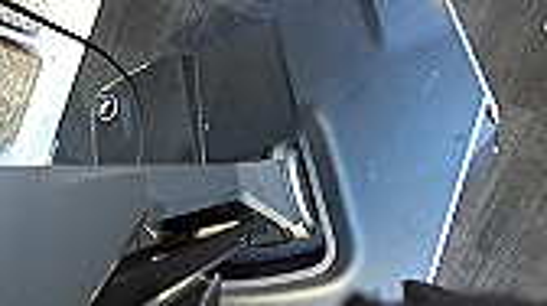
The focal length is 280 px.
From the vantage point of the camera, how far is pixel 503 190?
553 mm

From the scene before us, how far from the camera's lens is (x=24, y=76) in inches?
27.02

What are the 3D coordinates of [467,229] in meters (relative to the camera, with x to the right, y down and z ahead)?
(0.408, 0.150, 0.572)

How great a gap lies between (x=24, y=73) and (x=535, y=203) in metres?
1.146

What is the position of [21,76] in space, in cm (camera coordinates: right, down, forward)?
(-59.2, -19.2, 68.2)

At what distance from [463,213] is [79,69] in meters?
0.996

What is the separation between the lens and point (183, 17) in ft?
2.681

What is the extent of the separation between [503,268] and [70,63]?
1.096m

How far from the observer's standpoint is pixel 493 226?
0.553m

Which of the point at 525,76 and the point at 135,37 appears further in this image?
the point at 135,37

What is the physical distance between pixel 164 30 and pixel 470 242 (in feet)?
3.020

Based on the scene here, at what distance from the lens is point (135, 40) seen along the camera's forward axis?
84.3 cm

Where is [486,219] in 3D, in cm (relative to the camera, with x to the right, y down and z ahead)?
(43.7, 12.7, 55.8)

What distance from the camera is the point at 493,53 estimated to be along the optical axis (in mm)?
577

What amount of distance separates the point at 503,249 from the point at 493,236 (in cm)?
2.8

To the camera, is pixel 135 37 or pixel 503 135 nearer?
pixel 503 135

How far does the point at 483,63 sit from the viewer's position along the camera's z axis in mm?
581

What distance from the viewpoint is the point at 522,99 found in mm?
553

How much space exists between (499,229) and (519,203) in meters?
0.062

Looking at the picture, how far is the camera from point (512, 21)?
568 millimetres
